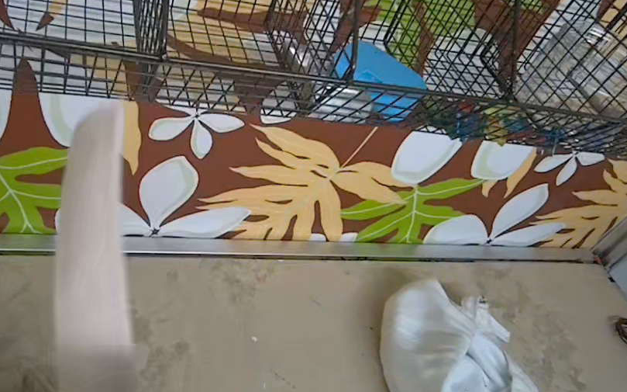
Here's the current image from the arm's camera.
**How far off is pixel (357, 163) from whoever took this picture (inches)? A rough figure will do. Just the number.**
25

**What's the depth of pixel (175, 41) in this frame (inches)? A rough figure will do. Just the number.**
17

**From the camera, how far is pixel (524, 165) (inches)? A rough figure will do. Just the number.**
29

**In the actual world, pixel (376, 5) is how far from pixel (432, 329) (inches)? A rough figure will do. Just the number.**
12

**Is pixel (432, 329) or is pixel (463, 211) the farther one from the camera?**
pixel (463, 211)

